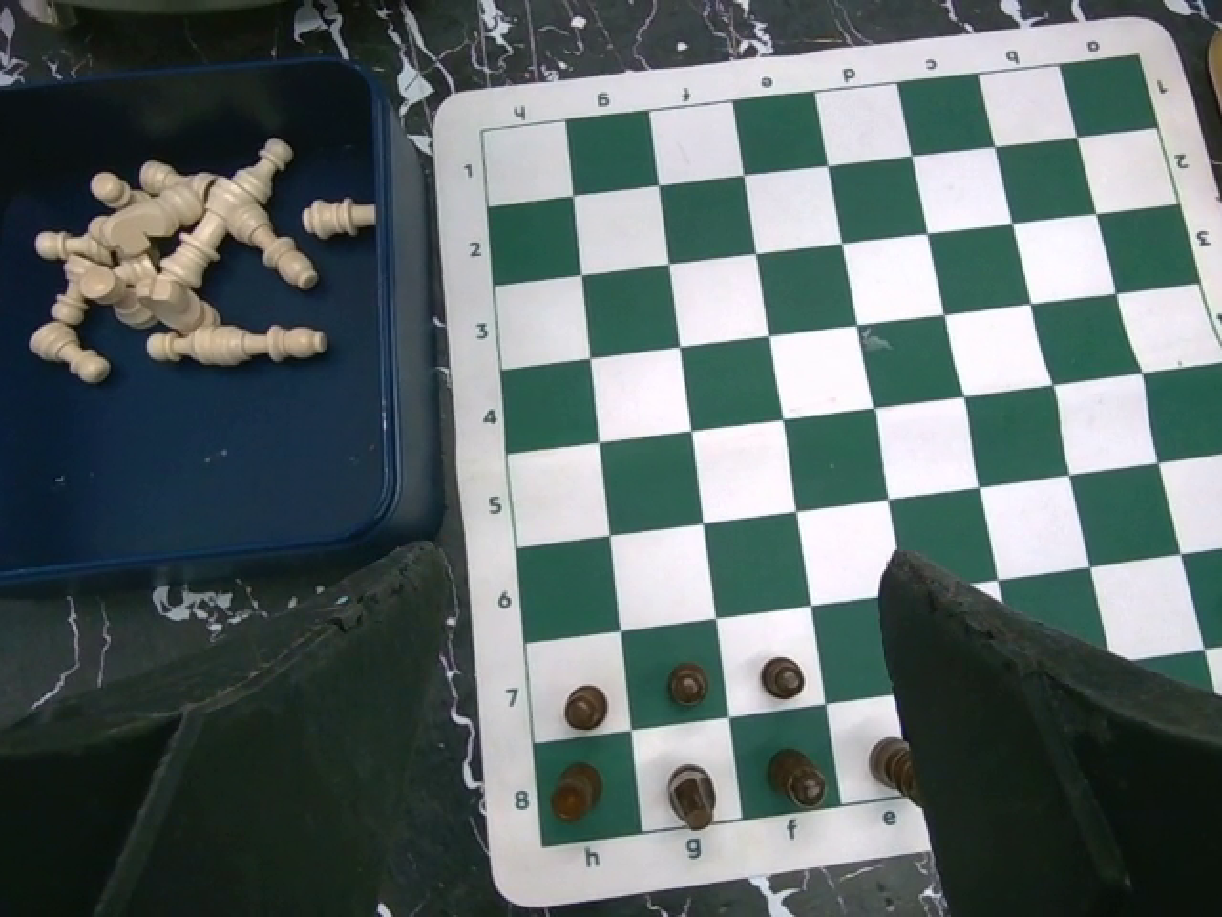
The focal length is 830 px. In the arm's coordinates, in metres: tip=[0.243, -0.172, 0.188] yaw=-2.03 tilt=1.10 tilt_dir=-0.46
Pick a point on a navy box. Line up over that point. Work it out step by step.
Navy box: at (178, 472)
Going straight down, the gripper lands at: (662, 614)
Offset right in the picture: about -0.194 m
Offset up in the picture: about 0.055 m
Picture right, in the arm's axes = (cos(yaw), sin(yaw)) = (cos(-2.03), sin(-2.03)) = (-0.443, -0.896)
Picture up, in the arm's axes = (-sin(yaw), cos(yaw)) = (0.896, -0.443)
Move = offset right * picture right + offset up * picture up = -0.194 * (-0.443, -0.896) + 0.055 * (0.896, -0.443) = (0.135, 0.149) m
Target = tip + move = (0.243, -0.172) + (0.135, 0.149) = (0.378, -0.023) m
Length of the move = sqrt(0.135^2 + 0.149^2) = 0.201 m
Lined up before the move (within 0.02 m)? 0.201 >= 0.02, so no
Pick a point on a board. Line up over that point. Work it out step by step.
Board: at (852, 329)
Going straight down, the gripper lands at: (662, 614)
Offset right in the picture: about 0.078 m
Offset up in the picture: about 0.115 m
Picture right, in the arm's axes = (cos(yaw), sin(yaw)) = (cos(-2.03), sin(-2.03)) = (-0.443, -0.896)
Picture up, in the arm's axes = (-sin(yaw), cos(yaw)) = (0.896, -0.443)
Move = offset right * picture right + offset up * picture up = 0.078 * (-0.443, -0.896) + 0.115 * (0.896, -0.443) = (0.068, -0.121) m
Target = tip + move = (0.243, -0.172) + (0.068, -0.121) = (0.311, -0.293) m
Length of the move = sqrt(0.068^2 + (-0.121)^2) = 0.139 m
Lined up before the move (within 0.02 m)? 0.139 >= 0.02, so no
